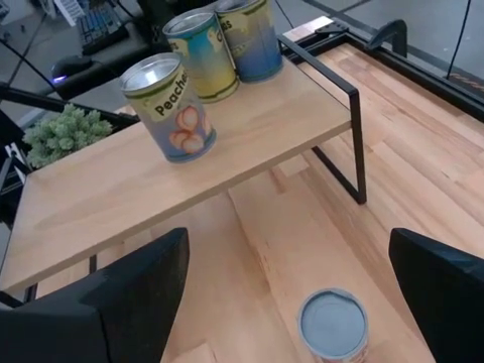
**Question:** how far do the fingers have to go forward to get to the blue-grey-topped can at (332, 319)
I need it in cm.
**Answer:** 14.7

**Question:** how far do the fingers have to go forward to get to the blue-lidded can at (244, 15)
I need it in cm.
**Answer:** 32.8

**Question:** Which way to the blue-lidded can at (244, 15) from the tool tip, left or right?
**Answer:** left

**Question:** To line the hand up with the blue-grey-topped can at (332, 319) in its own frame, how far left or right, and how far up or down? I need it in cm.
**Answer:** 5.4 to the right, 17.1 down

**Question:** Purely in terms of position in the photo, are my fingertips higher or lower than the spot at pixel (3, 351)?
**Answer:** higher

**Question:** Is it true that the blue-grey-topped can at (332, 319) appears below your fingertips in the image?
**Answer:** yes

